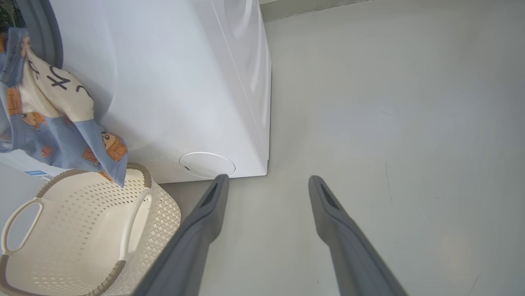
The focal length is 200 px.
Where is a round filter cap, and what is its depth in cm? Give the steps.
Position in the image: (206, 164)
Edge pixels: (179, 160), (235, 169)
Apparent size = √((235 − 179)² + (169 − 160)²) = 57 px
True size ≈ 10.6 cm
Depth = focal length × true size ÷ apparent size = 200 × 10.6 ÷ 57 = 37.2 cm
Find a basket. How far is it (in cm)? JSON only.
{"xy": [82, 230], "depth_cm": 45.3}
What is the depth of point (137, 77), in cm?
22.3
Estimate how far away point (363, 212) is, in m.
0.354
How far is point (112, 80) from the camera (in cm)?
23.2
